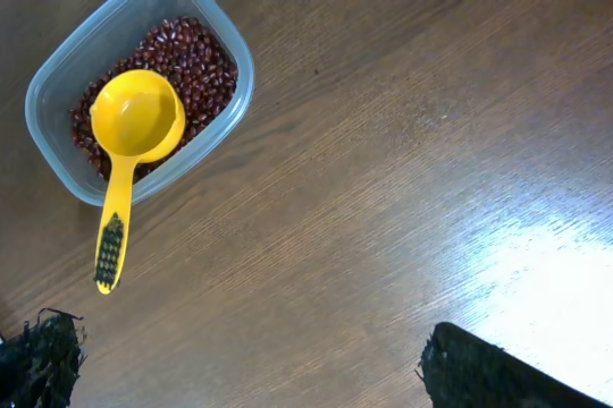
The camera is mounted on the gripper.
State the distance between the gripper fingertips and the yellow scoop near x=136, y=111. Report lengths in m. Reply in plain English.
The fingertips are 0.222 metres from the yellow scoop near x=136, y=111.

